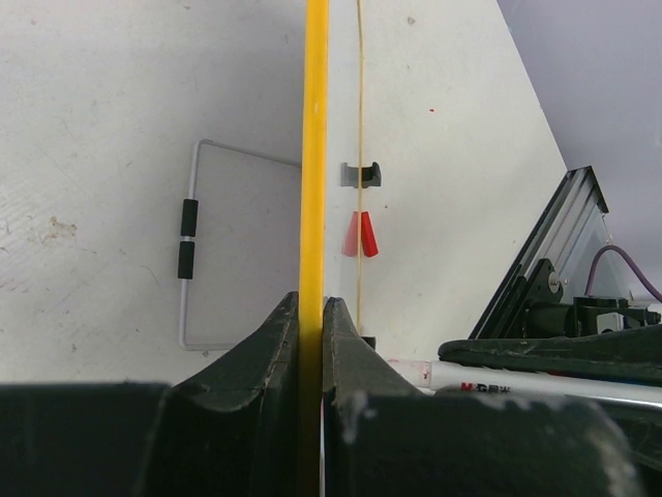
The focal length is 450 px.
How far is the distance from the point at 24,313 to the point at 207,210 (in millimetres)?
132

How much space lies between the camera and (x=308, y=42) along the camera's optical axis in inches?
4.80

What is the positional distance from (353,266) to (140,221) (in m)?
0.190

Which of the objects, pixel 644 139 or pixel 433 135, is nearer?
pixel 433 135

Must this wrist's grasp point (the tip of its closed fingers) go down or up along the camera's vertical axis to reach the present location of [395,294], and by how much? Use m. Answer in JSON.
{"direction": "down", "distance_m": 0.027}

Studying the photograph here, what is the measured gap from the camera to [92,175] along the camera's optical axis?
11.23 inches

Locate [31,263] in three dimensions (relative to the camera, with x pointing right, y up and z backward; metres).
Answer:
(-0.178, -0.009, -0.262)

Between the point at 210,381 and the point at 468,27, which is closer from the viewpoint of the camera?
the point at 210,381

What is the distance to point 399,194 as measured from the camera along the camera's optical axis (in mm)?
459

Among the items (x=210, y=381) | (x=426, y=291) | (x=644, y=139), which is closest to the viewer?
(x=210, y=381)

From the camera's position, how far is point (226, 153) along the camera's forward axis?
342mm

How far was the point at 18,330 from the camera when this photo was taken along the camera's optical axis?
0.257 metres

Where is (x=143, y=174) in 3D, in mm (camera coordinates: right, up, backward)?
(-128, 50, -304)

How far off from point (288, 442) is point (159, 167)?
0.887 feet

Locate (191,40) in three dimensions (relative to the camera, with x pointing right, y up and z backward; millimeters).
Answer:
(-103, 153, -330)

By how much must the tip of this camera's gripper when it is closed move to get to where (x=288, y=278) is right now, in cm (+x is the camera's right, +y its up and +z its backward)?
(-3.0, -0.6, -22.2)

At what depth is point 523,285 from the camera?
58.9cm

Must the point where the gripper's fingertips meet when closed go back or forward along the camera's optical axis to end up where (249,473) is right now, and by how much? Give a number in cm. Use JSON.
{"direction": "back", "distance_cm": 9.0}

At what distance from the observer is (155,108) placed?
31.2 cm

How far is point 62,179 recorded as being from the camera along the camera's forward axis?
27.4 cm

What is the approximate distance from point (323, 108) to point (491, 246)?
1.584 feet

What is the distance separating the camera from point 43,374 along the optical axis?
0.263 metres

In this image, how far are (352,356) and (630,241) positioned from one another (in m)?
0.839

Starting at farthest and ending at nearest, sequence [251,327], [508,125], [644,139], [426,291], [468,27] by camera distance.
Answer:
[644,139], [508,125], [468,27], [426,291], [251,327]

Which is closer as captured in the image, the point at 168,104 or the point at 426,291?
the point at 168,104

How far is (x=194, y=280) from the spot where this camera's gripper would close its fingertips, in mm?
197

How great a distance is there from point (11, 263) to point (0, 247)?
10 millimetres
